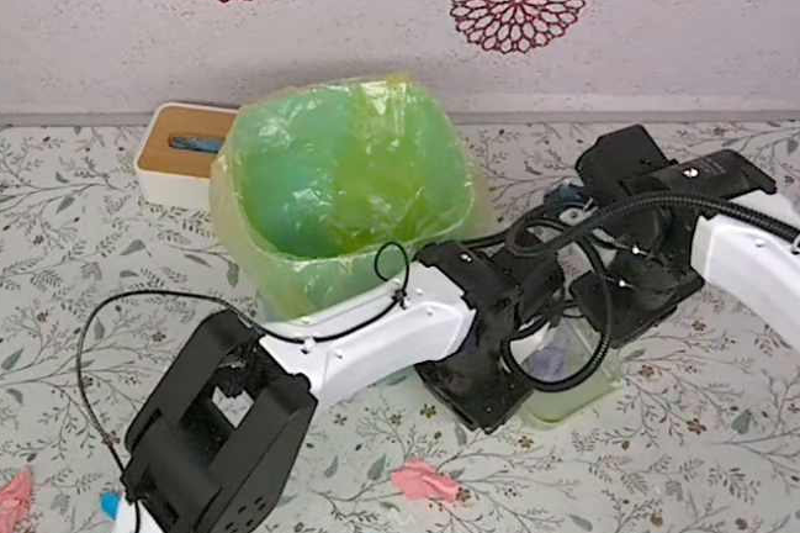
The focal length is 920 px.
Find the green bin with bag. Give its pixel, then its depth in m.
(327, 193), 0.983 m
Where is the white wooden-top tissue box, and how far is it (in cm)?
(178, 147), 115.3 cm
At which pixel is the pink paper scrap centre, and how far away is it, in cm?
(417, 479), 90.6 cm
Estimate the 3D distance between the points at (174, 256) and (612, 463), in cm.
54.6
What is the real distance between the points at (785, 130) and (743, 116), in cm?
5.6
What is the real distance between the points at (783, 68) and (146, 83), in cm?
85.9
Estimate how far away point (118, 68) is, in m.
1.21
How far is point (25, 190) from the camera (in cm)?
116.5
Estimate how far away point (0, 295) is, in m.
1.06
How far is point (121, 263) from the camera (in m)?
1.09
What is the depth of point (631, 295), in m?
0.75
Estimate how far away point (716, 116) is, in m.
1.27
